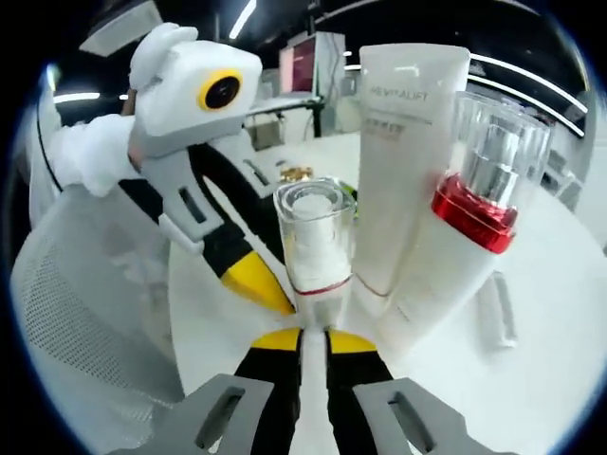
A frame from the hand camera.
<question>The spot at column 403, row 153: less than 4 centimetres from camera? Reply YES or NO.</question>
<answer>NO</answer>
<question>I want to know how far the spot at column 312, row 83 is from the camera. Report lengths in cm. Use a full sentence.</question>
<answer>The spot at column 312, row 83 appears at a camera distance of 51.0 centimetres.</answer>
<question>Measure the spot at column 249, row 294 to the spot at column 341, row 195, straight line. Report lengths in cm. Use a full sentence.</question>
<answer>Measured point to point, the spot at column 249, row 294 and the spot at column 341, row 195 are 7.2 centimetres apart.</answer>
